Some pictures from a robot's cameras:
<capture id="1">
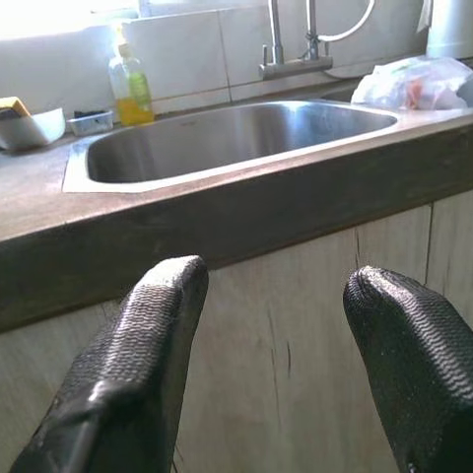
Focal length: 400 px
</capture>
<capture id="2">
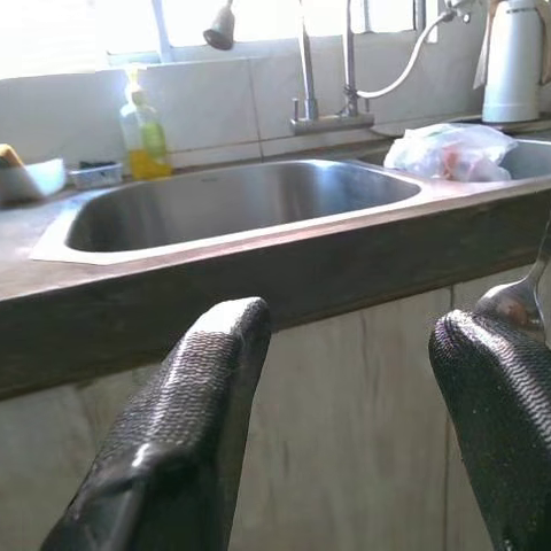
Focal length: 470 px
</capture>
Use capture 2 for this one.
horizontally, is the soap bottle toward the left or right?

left

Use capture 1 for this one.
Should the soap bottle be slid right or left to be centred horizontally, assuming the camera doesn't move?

right

